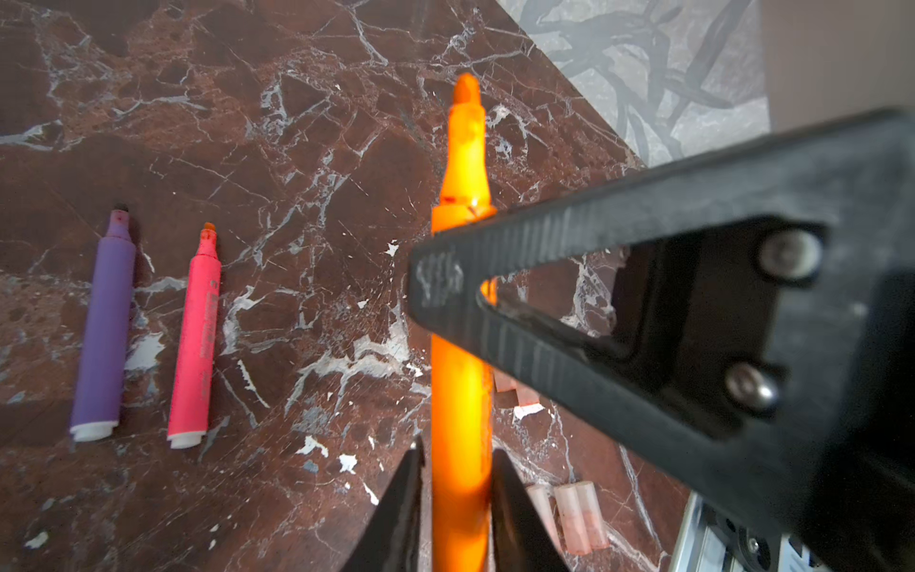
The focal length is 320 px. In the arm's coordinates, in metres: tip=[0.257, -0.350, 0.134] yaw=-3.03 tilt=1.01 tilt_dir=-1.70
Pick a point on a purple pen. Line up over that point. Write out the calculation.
Purple pen: pixel (104, 327)
Spot straight below the gripper: (453, 470)
Error right in the image ≈ -0.148 m
Error up in the image ≈ 0.061 m
Image right, in the arm's axes = (cos(yaw), sin(yaw)) = (cos(-3.03), sin(-3.03)) = (-0.994, -0.111)
Image up, in the arm's axes = (-sin(yaw), cos(yaw)) = (0.111, -0.994)
Move = error right × image right + error up × image up = -0.148 × (-0.994, -0.111) + 0.061 × (0.111, -0.994) = (0.154, -0.044) m
Goal = tip + move = (0.257, -0.350) + (0.154, -0.044) = (0.411, -0.394) m
Length of the move = √(0.154² + (-0.044)²) = 0.160 m
Lined up before the move (within 0.02 m)? 0.160 ≥ 0.02, so no
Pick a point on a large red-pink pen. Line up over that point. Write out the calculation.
Large red-pink pen: pixel (196, 336)
Spot straight below the gripper: (453, 470)
Error right in the image ≈ -0.109 m
Error up in the image ≈ 0.062 m
Image right, in the arm's axes = (cos(yaw), sin(yaw)) = (cos(-3.03), sin(-3.03)) = (-0.994, -0.111)
Image up, in the arm's axes = (-sin(yaw), cos(yaw)) = (0.111, -0.994)
Move = error right × image right + error up × image up = -0.109 × (-0.994, -0.111) + 0.062 × (0.111, -0.994) = (0.115, -0.050) m
Goal = tip + move = (0.257, -0.350) + (0.115, -0.050) = (0.372, -0.400) m
Length of the move = √(0.115² + (-0.050)²) = 0.125 m
Lined up before the move (within 0.02 m)? 0.125 ≥ 0.02, so no
